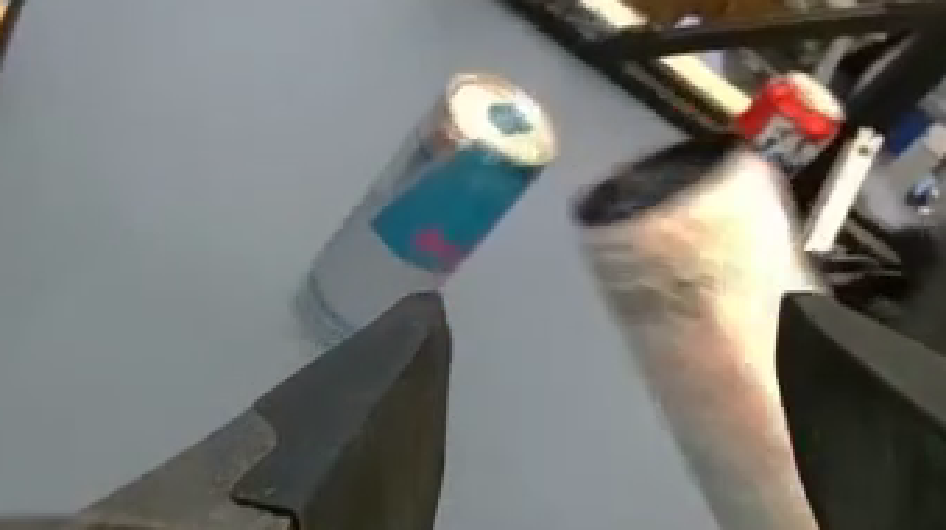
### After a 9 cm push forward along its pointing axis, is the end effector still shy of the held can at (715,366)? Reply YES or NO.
YES.

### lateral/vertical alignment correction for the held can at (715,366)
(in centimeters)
Right by 3.9 cm; down by 7.2 cm.

